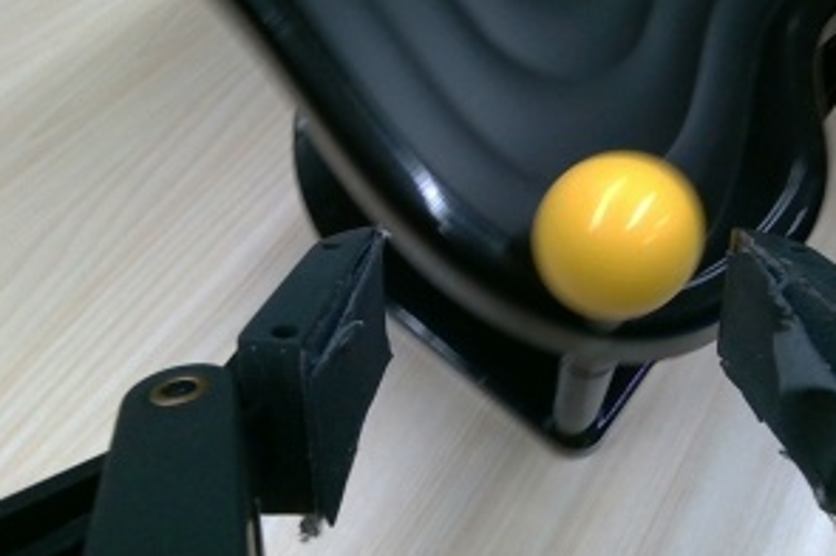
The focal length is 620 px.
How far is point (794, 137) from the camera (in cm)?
16.4
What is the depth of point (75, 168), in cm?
31.0
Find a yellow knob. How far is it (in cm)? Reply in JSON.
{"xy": [619, 217], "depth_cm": 11.4}
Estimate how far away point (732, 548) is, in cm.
20.9
